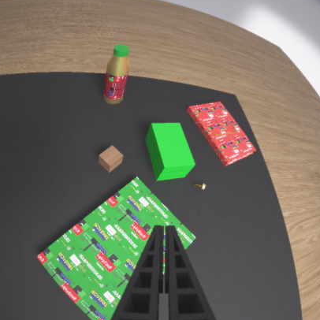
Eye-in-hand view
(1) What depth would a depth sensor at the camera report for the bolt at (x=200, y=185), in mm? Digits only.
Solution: 399
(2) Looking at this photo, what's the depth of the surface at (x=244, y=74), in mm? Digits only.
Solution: 2464
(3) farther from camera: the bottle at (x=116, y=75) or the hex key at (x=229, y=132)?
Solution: hex key
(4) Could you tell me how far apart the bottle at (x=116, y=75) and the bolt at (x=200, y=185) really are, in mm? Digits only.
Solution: 284
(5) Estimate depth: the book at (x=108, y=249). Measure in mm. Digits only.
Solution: 282
